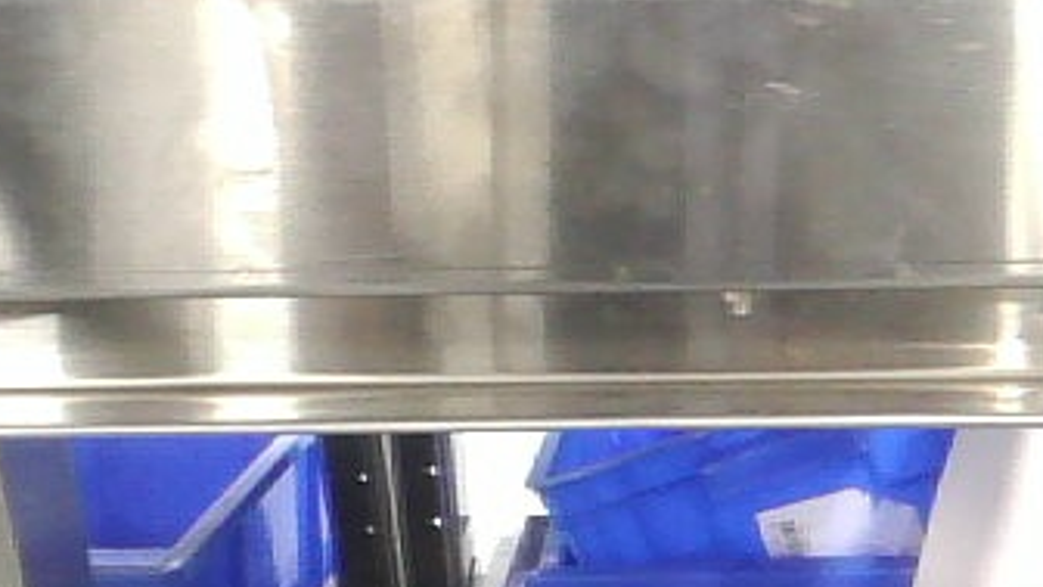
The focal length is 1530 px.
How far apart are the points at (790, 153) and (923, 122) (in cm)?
2.8
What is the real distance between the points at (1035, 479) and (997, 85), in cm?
61.6
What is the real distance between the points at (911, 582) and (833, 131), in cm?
64.4
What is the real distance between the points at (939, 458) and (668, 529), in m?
0.18
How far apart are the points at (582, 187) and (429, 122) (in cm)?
3.3
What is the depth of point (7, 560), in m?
0.50
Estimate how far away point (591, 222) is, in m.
0.31
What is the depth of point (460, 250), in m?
0.31
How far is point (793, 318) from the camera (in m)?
0.35
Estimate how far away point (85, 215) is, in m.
0.31
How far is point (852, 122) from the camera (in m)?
0.31
